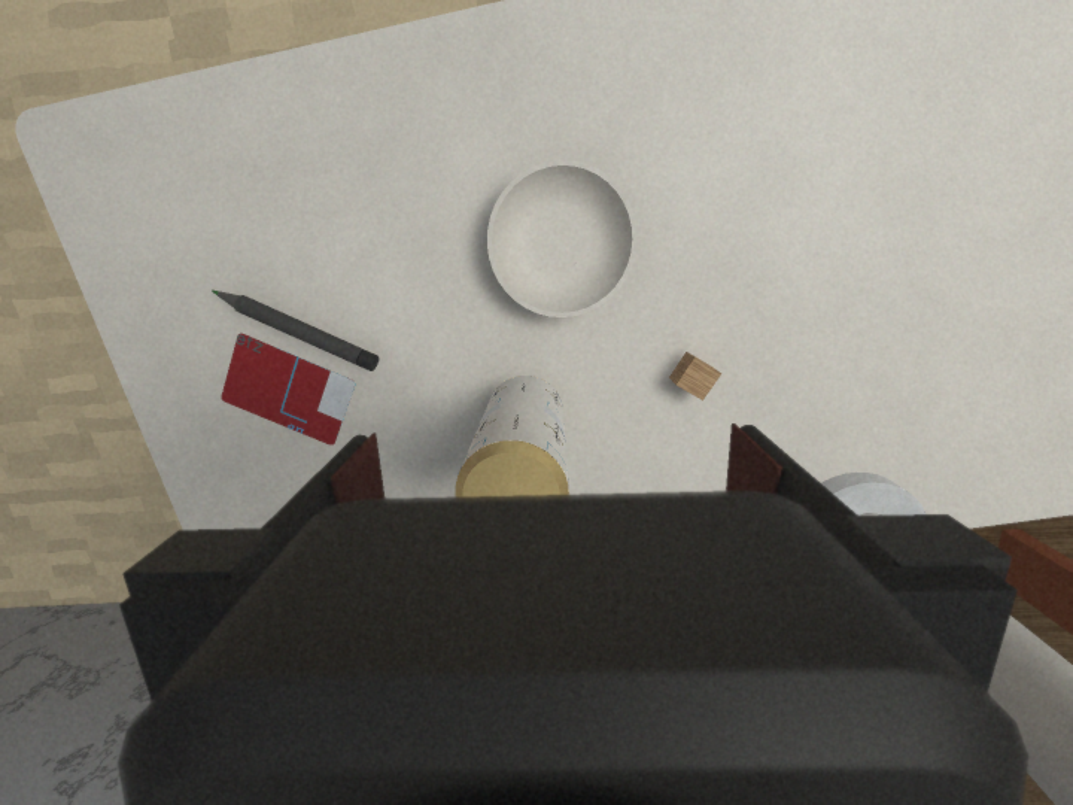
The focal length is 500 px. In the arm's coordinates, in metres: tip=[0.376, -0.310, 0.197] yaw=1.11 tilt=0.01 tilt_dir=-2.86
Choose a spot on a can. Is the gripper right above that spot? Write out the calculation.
Can: pixel (517, 443)
Where the gripper would land: (552, 332)
Error right in the image ≈ -0.017 m
Error up in the image ≈ -0.029 m
Image right, in the arm's axes = (cos(yaw), sin(yaw)) = (cos(1.11), sin(1.11)) = (0.445, 0.896)
Image up, in the arm's axes = (-sin(yaw), cos(yaw)) = (-0.896, 0.445)
Move = error right × image right + error up × image up = -0.017 × (0.445, 0.896) + (-0.029) × (-0.896, 0.445) = (0.018, -0.028) m
Goal = tip + move = (0.376, -0.310) + (0.018, -0.028) = (0.394, -0.338) m
Length of the move = √(0.018² + (-0.028)²) = 0.033 m
Lined up (within 0.02 m)? 0.033 ≥ 0.02, so no
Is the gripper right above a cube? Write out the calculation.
Cube: pixel (695, 376)
Where the gripper would land: (552, 332)
Error right in the image ≈ 0.092 m
Error up in the image ≈ -0.028 m
Image right, in the arm's axes = (cos(yaw), sin(yaw)) = (cos(1.11), sin(1.11)) = (0.445, 0.896)
Image up, in the arm's axes = (-sin(yaw), cos(yaw)) = (-0.896, 0.445)
Move = error right × image right + error up × image up = 0.092 × (0.445, 0.896) + (-0.028) × (-0.896, 0.445) = (0.066, 0.070) m
Goal = tip + move = (0.376, -0.310) + (0.066, 0.070) = (0.442, -0.240) m
Length of the move = √(0.066² + 0.070²) = 0.096 m
Lined up (within 0.02 m)? 0.096 ≥ 0.02, so no
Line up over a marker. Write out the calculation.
Marker: pixel (300, 330)
Where the gripper would land: (552, 332)
Error right in the image ≈ -0.168 m
Error up in the image ≈ 0.008 m
Image right, in the arm's axes = (cos(yaw), sin(yaw)) = (cos(1.11), sin(1.11)) = (0.445, 0.896)
Image up, in the arm's axes = (-sin(yaw), cos(yaw)) = (-0.896, 0.445)
Move = error right × image right + error up × image up = -0.168 × (0.445, 0.896) + 0.008 × (-0.896, 0.445) = (-0.082, -0.147) m
Goal = tip + move = (0.376, -0.310) + (-0.082, -0.147) = (0.294, -0.457) m
Length of the move = √((-0.082)² + (-0.147)²) = 0.168 m
Lined up already (within 0.02 m)? 0.168 ≥ 0.02, so no
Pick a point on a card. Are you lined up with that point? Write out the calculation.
Card: pixel (286, 389)
Where the gripper would land: (552, 332)
Error right in the image ≈ -0.190 m
Error up in the image ≈ -0.035 m
Image right, in the arm's axes = (cos(yaw), sin(yaw)) = (cos(1.11), sin(1.11)) = (0.445, 0.896)
Image up, in the arm's axes = (-sin(yaw), cos(yaw)) = (-0.896, 0.445)
Move = error right × image right + error up × image up = -0.190 × (0.445, 0.896) + (-0.035) × (-0.896, 0.445) = (-0.053, -0.186) m
Goal = tip + move = (0.376, -0.310) + (-0.053, -0.186) = (0.323, -0.496) m
Length of the move = √((-0.053)² + (-0.186)²) = 0.193 m
Lined up (within 0.02 m)? 0.193 ≥ 0.02, so no
